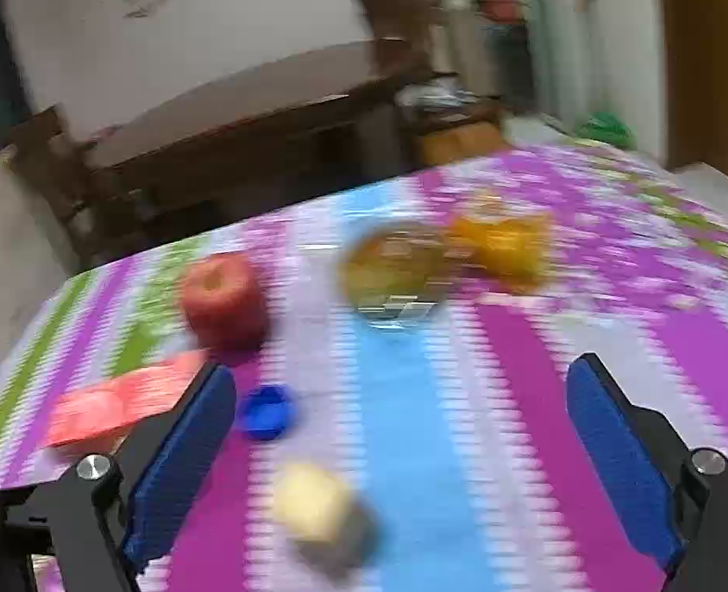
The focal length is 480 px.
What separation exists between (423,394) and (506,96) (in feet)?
10.223

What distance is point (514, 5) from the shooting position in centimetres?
250.1

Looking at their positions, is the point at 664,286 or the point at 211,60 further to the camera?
the point at 211,60

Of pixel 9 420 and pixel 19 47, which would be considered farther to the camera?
pixel 19 47

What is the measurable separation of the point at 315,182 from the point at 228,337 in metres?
1.312

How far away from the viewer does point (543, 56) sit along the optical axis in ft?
7.995

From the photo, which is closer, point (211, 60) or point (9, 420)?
point (9, 420)

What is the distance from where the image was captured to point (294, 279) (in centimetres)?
45.1

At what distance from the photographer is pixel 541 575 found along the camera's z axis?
18.3 cm

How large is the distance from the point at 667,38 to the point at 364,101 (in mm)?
1496

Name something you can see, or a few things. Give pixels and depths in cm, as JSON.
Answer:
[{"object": "dark wooden dining table", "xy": [250, 107], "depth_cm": 117.1}, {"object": "red apple", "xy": [224, 301], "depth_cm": 35.6}, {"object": "blue bottle cap", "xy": [263, 413], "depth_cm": 30.8}, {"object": "bench", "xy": [477, 507], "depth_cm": 22.3}, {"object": "red packet", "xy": [116, 406], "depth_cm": 29.7}, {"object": "blurred pale crumpled scrap", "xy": [320, 507], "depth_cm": 19.7}]

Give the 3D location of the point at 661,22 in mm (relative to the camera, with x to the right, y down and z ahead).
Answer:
(1265, -1150, 1539)

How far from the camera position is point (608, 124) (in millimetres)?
2221

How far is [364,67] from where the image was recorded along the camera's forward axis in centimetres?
130.1

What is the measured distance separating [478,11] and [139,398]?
3.271 metres

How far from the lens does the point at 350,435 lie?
0.285 m

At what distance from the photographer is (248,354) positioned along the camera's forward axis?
1.228 feet

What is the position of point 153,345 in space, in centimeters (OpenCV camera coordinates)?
(-19.5, 4.8, 42.0)
